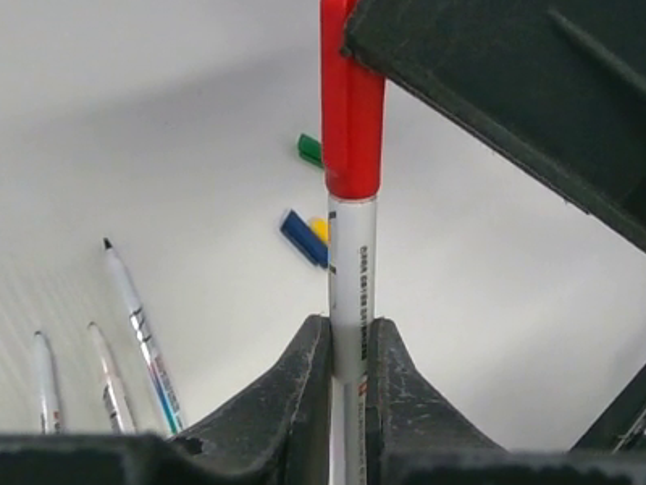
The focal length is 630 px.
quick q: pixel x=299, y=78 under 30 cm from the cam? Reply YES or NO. NO.
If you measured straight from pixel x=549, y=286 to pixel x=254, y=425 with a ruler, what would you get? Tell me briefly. Roughly 45.7 cm.
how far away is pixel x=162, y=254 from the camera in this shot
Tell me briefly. It's about 35.4 cm away.
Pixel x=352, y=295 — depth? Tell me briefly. Roughly 13.5 cm from the viewpoint.
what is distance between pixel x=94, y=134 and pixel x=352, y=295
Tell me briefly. It comes to 27.7 cm.
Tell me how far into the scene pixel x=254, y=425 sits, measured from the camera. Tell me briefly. Estimated at 8.6 cm.
